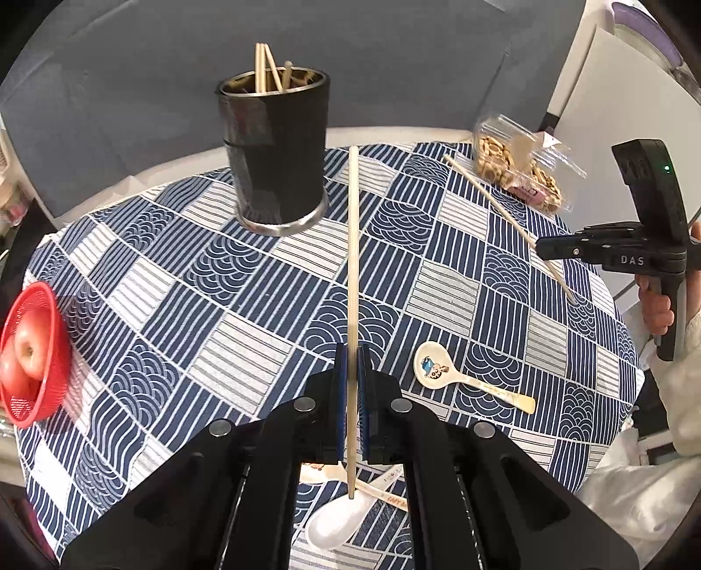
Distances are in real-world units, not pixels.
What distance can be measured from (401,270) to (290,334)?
0.133 metres

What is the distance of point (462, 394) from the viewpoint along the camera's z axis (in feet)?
0.721

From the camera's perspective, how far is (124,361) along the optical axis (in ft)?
0.637

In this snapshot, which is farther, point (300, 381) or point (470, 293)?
point (470, 293)

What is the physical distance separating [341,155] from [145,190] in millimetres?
328

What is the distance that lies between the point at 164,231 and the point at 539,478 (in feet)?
1.287

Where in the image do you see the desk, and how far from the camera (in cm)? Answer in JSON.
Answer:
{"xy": [175, 329], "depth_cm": 22.2}

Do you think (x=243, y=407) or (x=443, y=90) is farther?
(x=443, y=90)

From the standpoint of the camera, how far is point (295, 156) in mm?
223

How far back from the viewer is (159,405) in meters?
0.181

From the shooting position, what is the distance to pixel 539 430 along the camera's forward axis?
7.88 inches

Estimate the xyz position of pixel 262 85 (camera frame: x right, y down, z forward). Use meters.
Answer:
(-0.085, -0.193, 0.198)

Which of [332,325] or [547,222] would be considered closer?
[332,325]

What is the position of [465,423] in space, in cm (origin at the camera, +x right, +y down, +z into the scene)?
(10.4, 12.4, 20.4)

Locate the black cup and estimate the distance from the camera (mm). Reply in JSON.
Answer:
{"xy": [276, 154], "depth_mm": 215}

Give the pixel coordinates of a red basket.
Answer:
(31, 351)

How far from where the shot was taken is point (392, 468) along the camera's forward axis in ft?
0.597

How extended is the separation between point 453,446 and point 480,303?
0.240m

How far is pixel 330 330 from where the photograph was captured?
24.1 cm

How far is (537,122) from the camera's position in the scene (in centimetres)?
48.6
